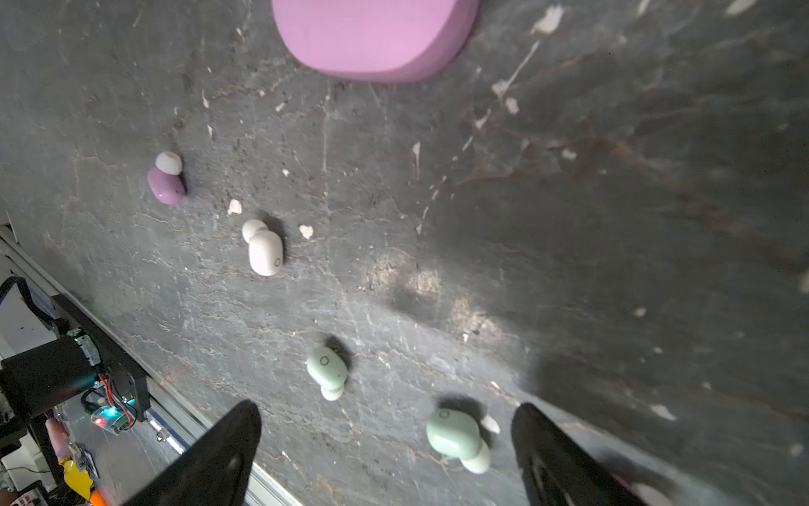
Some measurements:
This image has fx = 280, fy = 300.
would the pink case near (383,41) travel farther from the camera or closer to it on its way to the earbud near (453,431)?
Farther
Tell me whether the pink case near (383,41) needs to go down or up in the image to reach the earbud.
Down
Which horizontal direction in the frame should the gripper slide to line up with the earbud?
Right
